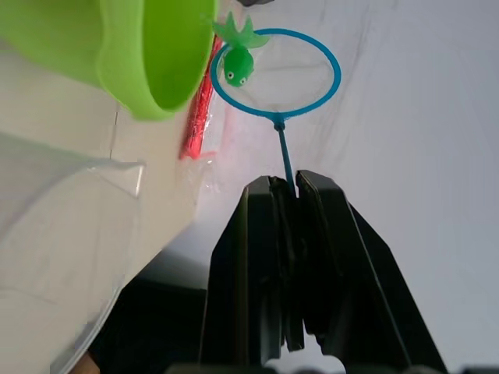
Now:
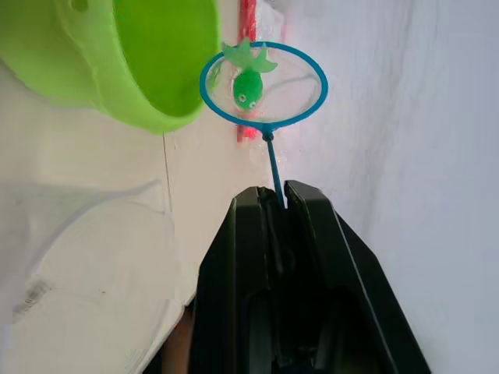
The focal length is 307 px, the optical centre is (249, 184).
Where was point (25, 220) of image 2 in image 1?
out of view
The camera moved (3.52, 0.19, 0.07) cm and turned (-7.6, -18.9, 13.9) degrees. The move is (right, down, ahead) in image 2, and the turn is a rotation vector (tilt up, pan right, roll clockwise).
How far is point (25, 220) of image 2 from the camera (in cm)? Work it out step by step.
Same point in image 1: out of view, so can't triangulate
Depth ≈ 19.6 cm
